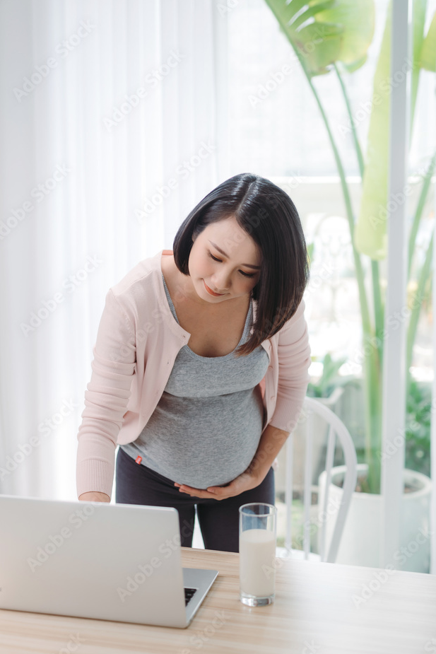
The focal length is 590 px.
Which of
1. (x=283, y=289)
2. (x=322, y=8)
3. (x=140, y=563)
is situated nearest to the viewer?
(x=140, y=563)

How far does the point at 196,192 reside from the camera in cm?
206

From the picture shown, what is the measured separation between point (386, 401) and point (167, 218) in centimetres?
100

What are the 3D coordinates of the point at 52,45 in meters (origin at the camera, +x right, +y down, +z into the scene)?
(-0.60, -1.02, 2.15)

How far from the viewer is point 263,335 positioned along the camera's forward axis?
124 centimetres

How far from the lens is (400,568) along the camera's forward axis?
218 cm

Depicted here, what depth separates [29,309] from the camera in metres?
2.29

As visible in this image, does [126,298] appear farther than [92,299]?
No

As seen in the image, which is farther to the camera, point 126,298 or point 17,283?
point 17,283

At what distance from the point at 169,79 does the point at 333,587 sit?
169 centimetres

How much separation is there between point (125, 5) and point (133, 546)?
1879mm

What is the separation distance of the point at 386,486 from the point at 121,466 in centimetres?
109

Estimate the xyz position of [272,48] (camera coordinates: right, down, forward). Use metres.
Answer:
(0.19, -0.95, 2.04)

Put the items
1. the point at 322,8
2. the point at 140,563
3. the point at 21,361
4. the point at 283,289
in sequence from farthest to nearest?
the point at 21,361 → the point at 322,8 → the point at 283,289 → the point at 140,563

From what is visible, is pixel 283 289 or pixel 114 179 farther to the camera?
pixel 114 179

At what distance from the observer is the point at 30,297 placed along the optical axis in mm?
2286

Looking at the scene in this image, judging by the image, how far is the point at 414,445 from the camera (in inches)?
86.0

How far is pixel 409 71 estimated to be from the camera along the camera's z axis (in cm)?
196

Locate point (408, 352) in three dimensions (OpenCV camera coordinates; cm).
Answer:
(67, 9, 211)

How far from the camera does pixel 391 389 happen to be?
6.79ft

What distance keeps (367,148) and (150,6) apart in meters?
0.89

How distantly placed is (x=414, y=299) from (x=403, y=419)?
42 cm

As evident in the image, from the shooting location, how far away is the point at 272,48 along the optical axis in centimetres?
204
